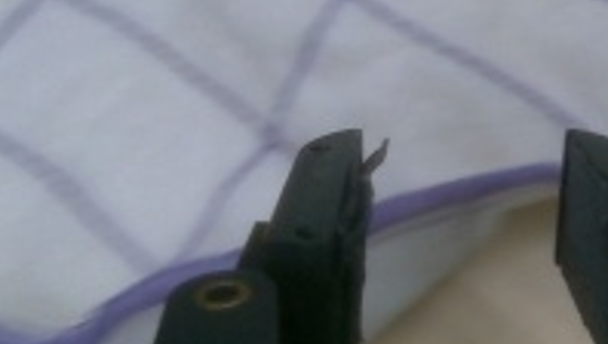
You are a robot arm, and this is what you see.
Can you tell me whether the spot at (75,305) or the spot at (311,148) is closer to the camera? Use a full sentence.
Depth-wise, of the spot at (75,305) and the spot at (311,148), the nearer is the spot at (311,148).

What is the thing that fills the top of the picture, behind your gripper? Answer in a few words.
A white cloth with purple lines

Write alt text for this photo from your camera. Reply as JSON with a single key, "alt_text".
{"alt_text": "Two dark gripper fingers held open above a white cloth with purple lines and a purple edge, lying on a beige surface."}

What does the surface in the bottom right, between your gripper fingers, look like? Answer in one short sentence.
It is a plain, smooth-looking beige surface.

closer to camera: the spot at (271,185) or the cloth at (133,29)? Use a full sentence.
Checking the spot at (271,185) against the cloth at (133,29), the one with less depth is the spot at (271,185).

